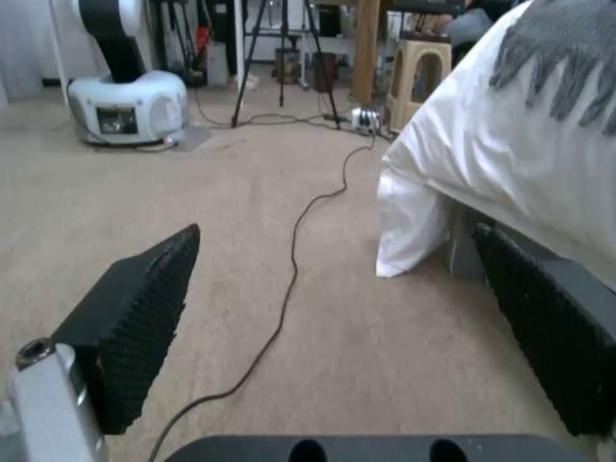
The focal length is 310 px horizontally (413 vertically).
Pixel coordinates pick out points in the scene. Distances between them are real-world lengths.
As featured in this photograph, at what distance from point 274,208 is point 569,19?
2.776 feet

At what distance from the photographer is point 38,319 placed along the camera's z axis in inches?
26.80

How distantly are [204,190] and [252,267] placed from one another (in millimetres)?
440

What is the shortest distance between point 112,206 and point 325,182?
0.781 meters

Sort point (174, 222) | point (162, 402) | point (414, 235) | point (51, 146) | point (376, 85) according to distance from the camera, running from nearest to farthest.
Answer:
point (162, 402)
point (414, 235)
point (174, 222)
point (51, 146)
point (376, 85)

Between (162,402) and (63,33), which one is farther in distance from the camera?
(63,33)

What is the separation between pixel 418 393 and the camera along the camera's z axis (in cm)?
61.0

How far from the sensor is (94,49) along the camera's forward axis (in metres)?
2.074

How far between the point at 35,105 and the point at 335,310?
7.051 ft

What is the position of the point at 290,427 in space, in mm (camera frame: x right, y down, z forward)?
(-38, 258, 549)

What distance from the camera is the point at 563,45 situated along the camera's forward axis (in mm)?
538

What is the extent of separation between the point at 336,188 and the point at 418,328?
63.3cm

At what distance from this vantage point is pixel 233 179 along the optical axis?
126.7 cm

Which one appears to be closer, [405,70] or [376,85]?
[405,70]

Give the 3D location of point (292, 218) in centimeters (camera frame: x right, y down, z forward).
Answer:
(-6.7, -3.1, 107.9)

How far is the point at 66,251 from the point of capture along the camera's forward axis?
33.84 inches

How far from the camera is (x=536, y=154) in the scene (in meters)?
0.577

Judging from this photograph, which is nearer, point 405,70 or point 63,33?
point 405,70

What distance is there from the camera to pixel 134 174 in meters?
1.257

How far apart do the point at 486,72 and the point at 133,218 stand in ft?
3.402

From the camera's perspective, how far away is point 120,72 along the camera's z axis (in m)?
1.402

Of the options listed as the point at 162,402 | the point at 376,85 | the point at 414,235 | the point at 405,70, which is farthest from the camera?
the point at 376,85

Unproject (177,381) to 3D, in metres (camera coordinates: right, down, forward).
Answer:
(-0.259, 0.218, 0.601)
